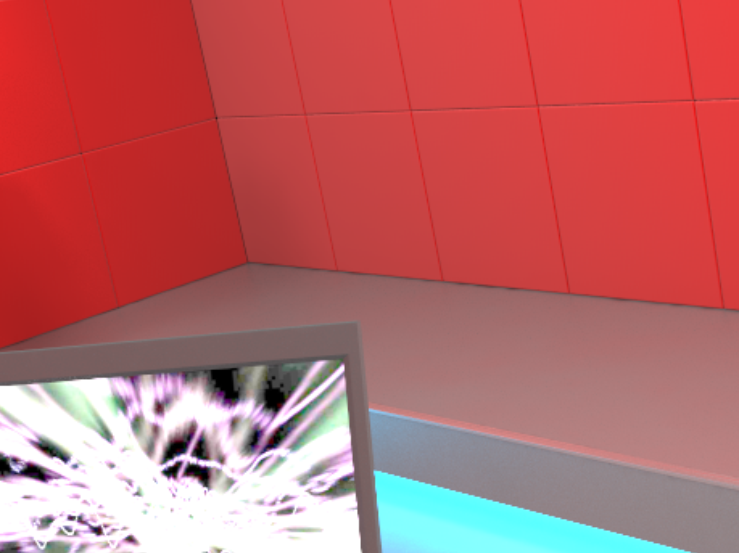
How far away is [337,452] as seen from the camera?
103 centimetres

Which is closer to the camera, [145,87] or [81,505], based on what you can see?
[81,505]

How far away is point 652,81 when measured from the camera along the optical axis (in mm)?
3267

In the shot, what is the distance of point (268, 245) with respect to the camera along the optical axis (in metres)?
4.74

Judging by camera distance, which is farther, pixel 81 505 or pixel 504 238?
pixel 504 238

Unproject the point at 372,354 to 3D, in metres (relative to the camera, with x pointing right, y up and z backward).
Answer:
(0.01, -0.19, -3.52)

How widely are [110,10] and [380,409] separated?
1.97 meters

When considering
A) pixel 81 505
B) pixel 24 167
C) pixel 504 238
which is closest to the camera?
pixel 81 505

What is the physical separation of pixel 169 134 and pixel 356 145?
751 millimetres

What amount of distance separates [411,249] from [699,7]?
1.32 meters

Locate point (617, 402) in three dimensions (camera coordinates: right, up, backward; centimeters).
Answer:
(50, -25, -285)

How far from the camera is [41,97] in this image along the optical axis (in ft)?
14.3

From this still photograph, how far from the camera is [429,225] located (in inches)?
160

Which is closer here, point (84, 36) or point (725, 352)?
point (725, 352)

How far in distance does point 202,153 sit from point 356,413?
12.4 ft

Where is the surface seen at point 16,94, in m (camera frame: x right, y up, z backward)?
(-1.05, 0.55, -4.32)

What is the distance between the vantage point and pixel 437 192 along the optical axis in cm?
399

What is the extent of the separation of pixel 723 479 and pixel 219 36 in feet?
8.88

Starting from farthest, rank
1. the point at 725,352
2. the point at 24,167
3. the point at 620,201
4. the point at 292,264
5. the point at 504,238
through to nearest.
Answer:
1. the point at 292,264
2. the point at 24,167
3. the point at 504,238
4. the point at 620,201
5. the point at 725,352

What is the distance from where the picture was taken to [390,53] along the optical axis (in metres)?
3.97

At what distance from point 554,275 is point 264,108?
49.6 inches

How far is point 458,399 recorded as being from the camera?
306 cm

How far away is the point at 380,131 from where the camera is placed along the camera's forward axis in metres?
4.10
